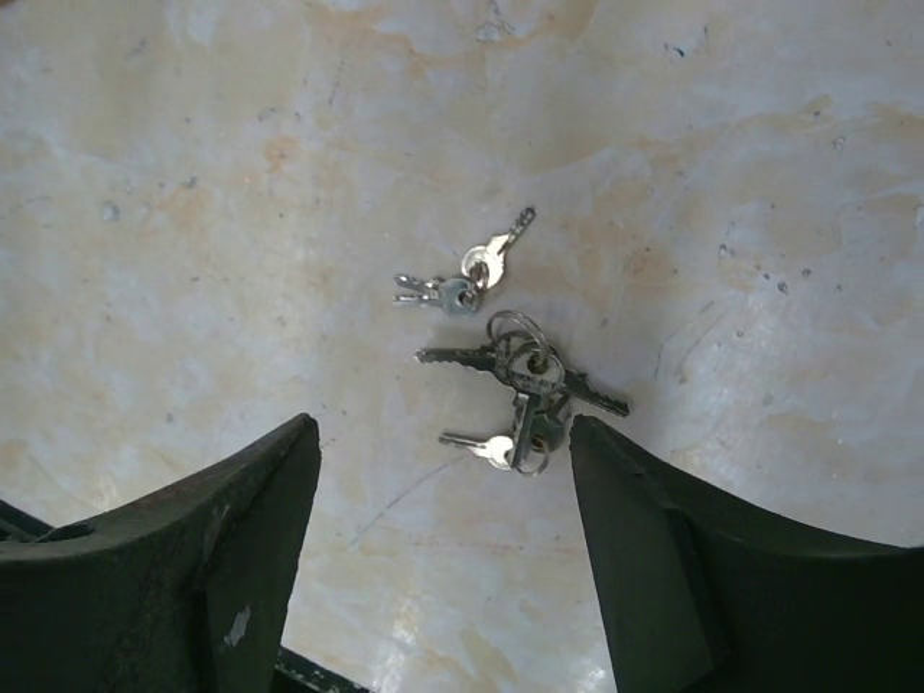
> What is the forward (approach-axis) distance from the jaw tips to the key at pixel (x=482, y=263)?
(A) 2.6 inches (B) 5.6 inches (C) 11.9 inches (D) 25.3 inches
A
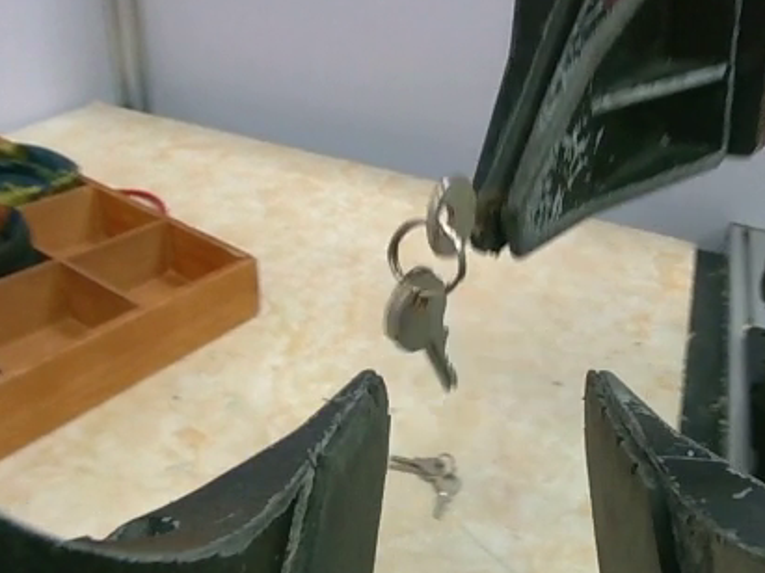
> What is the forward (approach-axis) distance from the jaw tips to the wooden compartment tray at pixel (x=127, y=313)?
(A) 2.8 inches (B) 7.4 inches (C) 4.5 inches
B
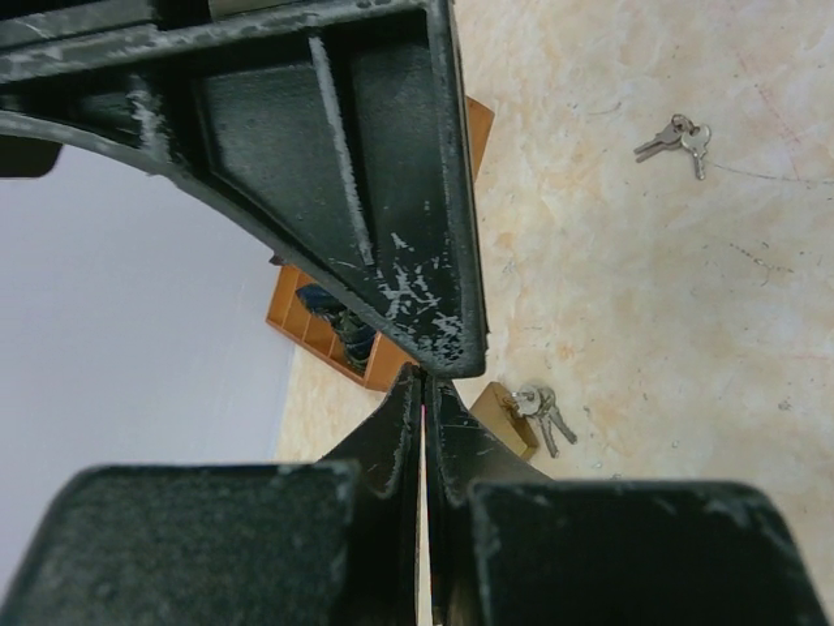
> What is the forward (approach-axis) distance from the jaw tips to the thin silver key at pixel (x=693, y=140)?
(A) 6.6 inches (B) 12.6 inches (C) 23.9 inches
A
